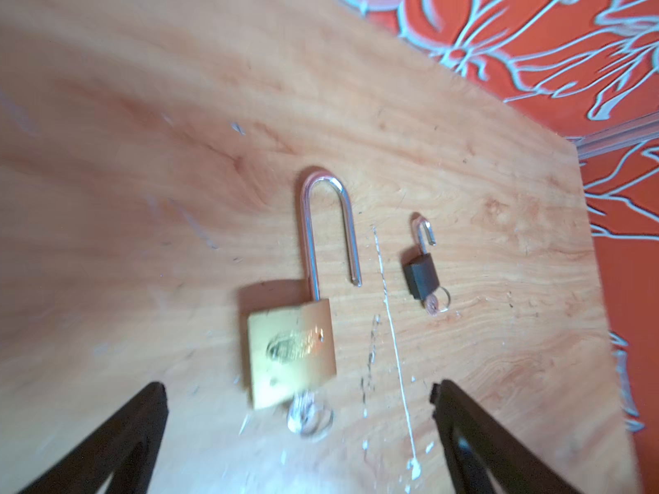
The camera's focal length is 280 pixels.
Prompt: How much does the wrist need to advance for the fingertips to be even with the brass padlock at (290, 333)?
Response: 0.058 m.

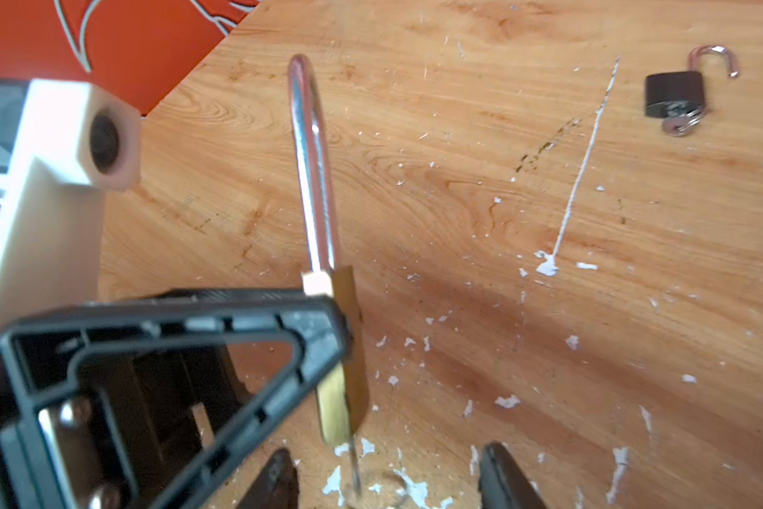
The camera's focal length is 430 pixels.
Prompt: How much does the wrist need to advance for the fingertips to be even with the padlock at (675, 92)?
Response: 0.212 m.

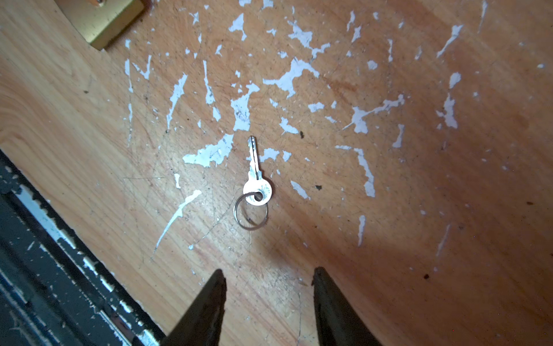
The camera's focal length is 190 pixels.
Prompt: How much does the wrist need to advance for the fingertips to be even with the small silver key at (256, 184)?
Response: 0.052 m.

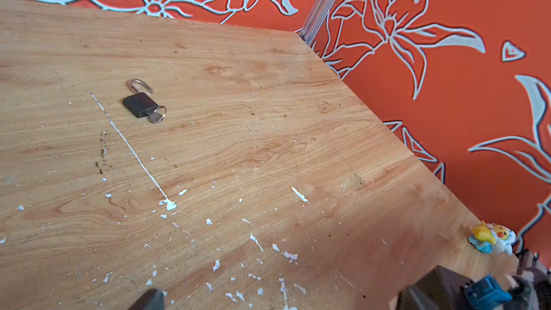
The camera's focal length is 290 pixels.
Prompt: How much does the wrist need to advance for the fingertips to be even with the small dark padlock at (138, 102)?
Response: 0.289 m.

